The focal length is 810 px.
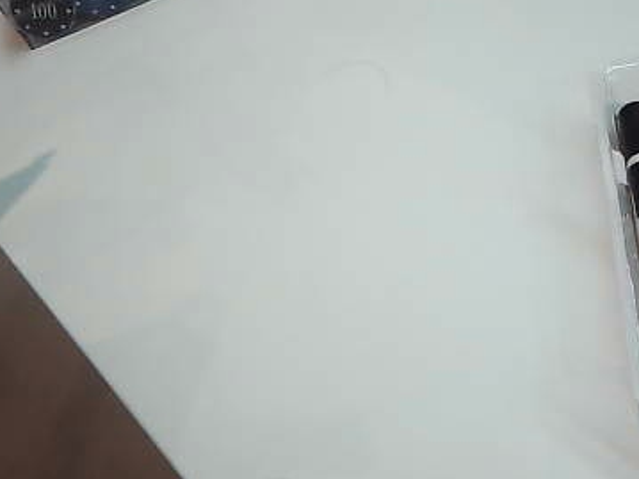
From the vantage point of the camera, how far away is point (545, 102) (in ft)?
1.28

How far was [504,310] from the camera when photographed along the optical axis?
330 millimetres

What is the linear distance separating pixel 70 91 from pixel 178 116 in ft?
0.31

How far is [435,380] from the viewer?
32.0 cm

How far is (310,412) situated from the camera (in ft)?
1.08

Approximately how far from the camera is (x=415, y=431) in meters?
0.31

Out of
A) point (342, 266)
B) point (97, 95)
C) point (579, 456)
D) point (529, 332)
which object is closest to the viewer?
point (579, 456)

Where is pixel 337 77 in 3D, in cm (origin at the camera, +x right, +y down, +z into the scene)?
(1.0, -9.1, 44.9)

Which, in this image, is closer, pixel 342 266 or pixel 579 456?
pixel 579 456

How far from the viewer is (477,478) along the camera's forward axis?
293mm

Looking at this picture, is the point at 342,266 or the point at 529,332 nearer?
the point at 529,332

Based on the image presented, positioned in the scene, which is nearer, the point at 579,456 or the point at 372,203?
the point at 579,456

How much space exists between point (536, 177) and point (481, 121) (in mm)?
47

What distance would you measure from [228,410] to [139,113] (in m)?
0.21

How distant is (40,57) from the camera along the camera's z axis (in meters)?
0.55

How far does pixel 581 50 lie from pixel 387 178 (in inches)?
4.77

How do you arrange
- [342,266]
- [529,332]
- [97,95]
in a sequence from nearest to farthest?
[529,332] < [342,266] < [97,95]

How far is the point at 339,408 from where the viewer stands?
326 millimetres

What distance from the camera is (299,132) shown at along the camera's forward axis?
0.43 metres

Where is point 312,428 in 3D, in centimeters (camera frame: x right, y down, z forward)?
(-0.3, 7.5, 32.4)

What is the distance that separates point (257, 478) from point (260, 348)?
5.8 cm

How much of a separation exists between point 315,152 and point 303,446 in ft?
0.52

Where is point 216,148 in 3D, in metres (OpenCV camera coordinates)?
(-0.056, -0.050, 0.443)
